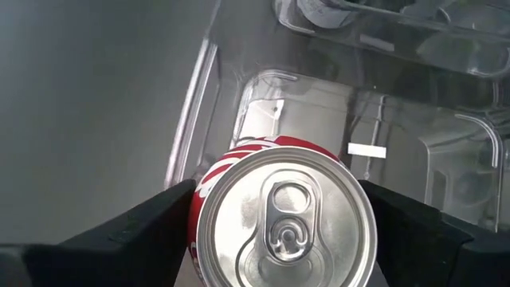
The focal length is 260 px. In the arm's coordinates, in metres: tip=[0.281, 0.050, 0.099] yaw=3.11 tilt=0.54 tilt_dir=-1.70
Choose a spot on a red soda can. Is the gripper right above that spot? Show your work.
Red soda can: at (284, 219)
Where the gripper would land: (281, 191)
Gap right in the picture ≈ -0.003 m
Gap up in the picture ≈ -0.009 m
Picture right, in the arm's axes = (cos(yaw), sin(yaw)) = (cos(3.11), sin(3.11)) = (-1.000, 0.032)
Picture up, in the arm's axes = (-sin(yaw), cos(yaw)) = (-0.032, -1.000)
Move = gap right × picture right + gap up × picture up = -0.003 × (-1.000, 0.032) + (-0.009) × (-0.032, -1.000) = (0.003, 0.009) m
New position = tip + move = (0.281, 0.050) + (0.003, 0.009) = (0.284, 0.059) m
Length of the move = √(0.003² + 0.009²) = 0.009 m
Lined up (within 0.02 m)? 0.009 < 0.02, so yes
